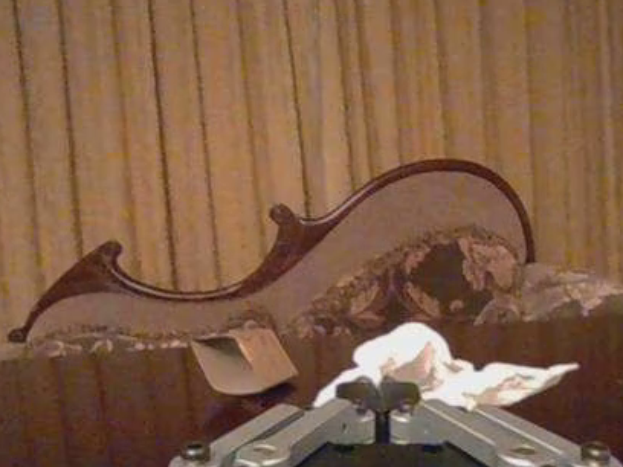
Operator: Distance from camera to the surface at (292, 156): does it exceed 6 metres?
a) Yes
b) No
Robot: b
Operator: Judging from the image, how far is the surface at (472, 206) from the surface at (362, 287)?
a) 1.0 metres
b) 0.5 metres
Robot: b
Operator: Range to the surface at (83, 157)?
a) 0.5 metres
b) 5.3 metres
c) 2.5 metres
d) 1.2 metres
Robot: c
